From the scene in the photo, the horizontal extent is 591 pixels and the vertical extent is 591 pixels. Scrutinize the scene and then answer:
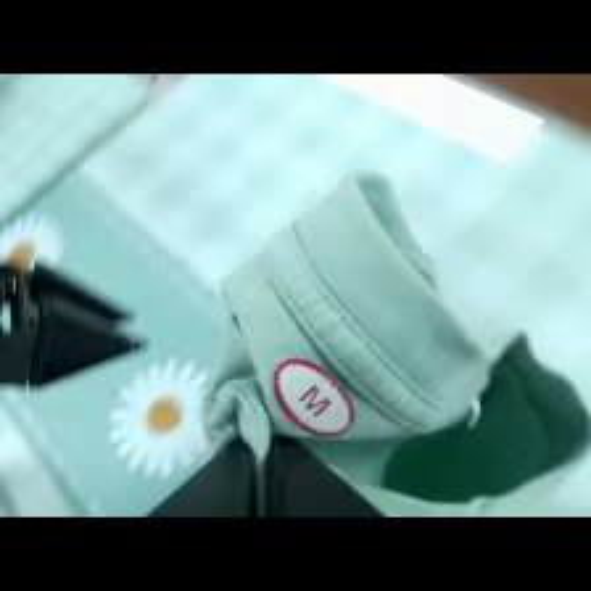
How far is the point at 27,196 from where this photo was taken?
32.08 inches

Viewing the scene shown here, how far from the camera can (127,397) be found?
62.6cm

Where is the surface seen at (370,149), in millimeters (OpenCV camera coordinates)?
(124, -195, 657)

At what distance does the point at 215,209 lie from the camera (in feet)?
2.289

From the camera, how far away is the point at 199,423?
0.585m

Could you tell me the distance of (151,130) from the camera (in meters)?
0.784

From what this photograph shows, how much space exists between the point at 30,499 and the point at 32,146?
50.2cm

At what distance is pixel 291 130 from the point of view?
70.5 cm

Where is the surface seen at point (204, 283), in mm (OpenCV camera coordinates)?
(-57, -49, 660)

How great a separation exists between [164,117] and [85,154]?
119 mm

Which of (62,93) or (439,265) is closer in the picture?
(439,265)

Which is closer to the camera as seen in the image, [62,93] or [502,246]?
[502,246]

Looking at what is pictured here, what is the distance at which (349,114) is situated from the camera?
685mm

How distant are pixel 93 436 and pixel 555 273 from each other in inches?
18.46

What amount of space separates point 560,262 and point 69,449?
505 mm

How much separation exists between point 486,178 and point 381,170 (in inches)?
4.17

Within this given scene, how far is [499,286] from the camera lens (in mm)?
553

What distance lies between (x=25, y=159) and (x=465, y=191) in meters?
0.595

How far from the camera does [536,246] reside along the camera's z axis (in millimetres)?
558

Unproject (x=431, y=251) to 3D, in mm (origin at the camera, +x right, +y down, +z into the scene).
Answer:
(170, -74, 588)
